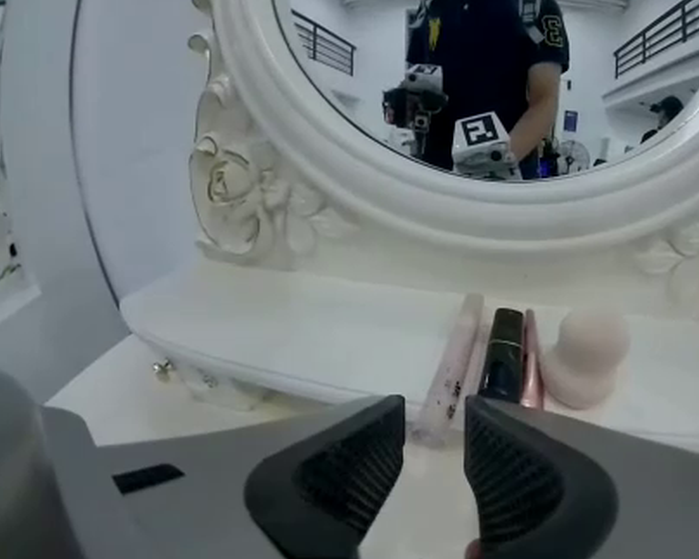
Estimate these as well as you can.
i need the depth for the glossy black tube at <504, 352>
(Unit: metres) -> About 0.119 metres.
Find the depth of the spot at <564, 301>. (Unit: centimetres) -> 16.2 centimetres.
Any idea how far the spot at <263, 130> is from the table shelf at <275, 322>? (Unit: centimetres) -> My estimate is 15.9 centimetres.
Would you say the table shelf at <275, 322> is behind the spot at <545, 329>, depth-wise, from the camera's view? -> yes
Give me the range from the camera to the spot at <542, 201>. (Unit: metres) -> I'd say 0.133 metres.
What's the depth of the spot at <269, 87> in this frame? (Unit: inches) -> It's 7.6 inches away.
